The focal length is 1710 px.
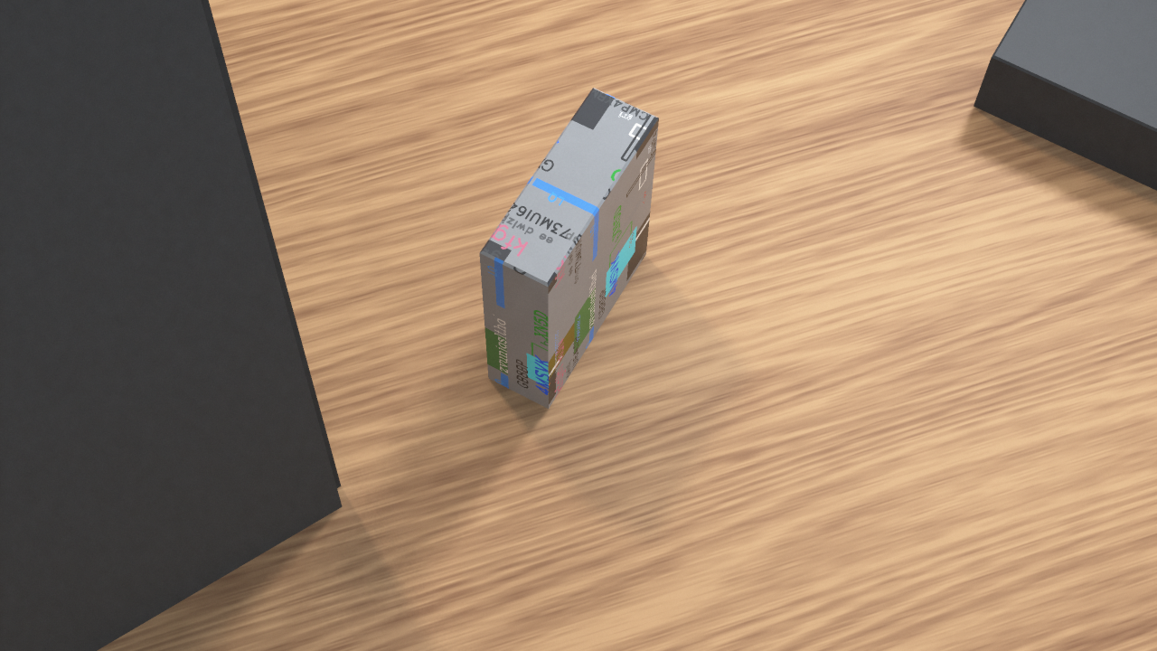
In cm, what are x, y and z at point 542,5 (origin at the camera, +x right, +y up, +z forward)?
(-1.4, 12.8, 68.9)

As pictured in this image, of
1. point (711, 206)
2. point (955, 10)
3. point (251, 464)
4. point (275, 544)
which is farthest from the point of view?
point (955, 10)

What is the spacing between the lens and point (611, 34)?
0.683m

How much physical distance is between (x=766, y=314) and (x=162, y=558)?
23.0 cm

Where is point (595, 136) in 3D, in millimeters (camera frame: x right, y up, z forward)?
(5, 61, 553)

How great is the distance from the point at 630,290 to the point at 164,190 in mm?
262

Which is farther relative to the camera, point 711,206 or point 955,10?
point 955,10

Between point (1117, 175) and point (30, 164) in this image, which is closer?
point (30, 164)

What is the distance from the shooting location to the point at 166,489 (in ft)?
1.647

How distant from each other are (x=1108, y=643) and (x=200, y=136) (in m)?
0.349

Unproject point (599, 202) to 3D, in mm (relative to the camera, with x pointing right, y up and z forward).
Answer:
(7, 39, 541)

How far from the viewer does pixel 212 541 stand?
547 millimetres

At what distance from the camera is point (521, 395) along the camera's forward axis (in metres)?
0.606

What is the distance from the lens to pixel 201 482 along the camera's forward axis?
51.1 centimetres

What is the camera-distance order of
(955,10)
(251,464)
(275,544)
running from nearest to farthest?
1. (251,464)
2. (275,544)
3. (955,10)

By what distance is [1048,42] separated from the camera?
2.109ft

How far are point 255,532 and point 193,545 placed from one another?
0.081ft

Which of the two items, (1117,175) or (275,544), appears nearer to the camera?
(275,544)

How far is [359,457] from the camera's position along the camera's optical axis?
593 mm

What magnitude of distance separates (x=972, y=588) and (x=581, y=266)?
17.0cm

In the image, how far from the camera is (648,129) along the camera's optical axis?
554 millimetres

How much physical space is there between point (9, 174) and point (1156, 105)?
0.432 meters

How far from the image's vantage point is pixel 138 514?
50.4 centimetres
